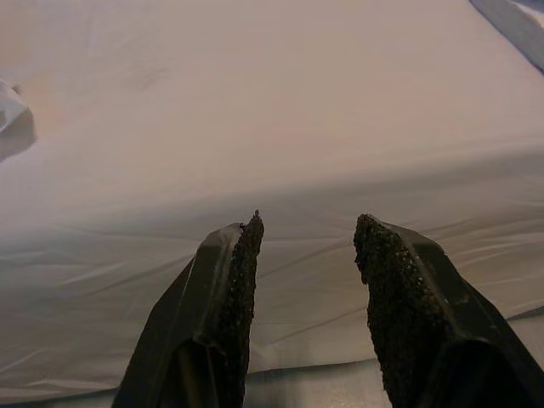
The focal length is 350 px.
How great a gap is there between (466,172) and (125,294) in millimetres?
226

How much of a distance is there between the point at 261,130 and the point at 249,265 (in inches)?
5.29

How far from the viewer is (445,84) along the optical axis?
0.712 feet

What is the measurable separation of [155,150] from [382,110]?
0.14m

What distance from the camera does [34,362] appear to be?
28.5 cm

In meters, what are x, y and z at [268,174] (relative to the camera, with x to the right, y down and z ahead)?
(-0.002, -0.014, 0.194)

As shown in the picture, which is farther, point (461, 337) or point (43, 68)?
point (43, 68)

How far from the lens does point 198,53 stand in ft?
0.83

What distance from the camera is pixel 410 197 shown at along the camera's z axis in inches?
8.02

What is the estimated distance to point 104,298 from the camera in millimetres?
230

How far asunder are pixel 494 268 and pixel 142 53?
31.7 centimetres

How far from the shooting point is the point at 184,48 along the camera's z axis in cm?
25.8

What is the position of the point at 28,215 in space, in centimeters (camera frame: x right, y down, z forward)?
(-13.4, 0.8, 19.1)

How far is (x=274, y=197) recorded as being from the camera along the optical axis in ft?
0.64

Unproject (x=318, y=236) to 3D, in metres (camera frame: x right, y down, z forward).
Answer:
(0.029, 0.022, 0.213)

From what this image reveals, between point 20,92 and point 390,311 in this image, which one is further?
point 20,92

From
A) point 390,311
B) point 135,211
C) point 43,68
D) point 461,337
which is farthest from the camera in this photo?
point 43,68

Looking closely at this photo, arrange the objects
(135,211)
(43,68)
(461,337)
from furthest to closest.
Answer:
(43,68)
(135,211)
(461,337)

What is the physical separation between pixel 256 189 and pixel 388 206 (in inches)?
3.14

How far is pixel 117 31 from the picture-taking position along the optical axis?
27.8cm

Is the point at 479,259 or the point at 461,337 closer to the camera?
the point at 461,337

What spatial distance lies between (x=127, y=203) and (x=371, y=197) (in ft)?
0.46

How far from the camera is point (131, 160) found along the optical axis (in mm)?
201
